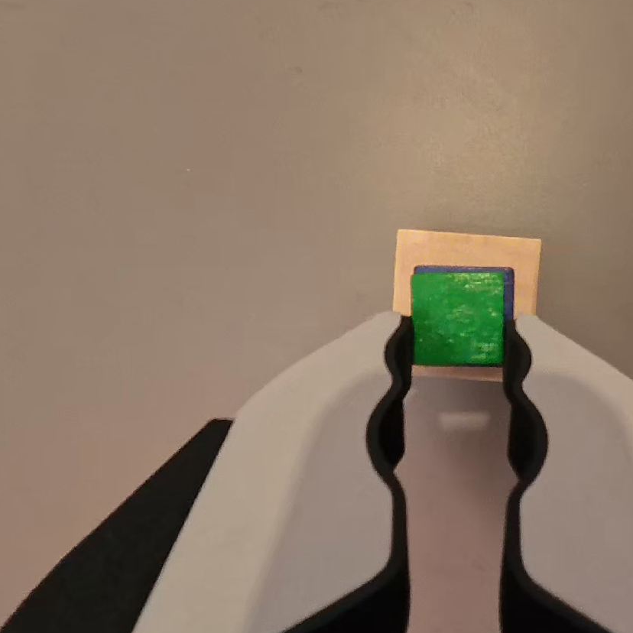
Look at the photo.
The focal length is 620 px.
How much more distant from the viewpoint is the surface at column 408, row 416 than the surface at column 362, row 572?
Approximately 0.197 m.
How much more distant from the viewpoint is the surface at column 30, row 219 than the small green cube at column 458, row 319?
Approximately 0.175 m.
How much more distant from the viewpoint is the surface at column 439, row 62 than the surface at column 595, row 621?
Approximately 0.200 m.
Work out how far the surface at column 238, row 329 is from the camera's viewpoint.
Approximately 0.284 m.
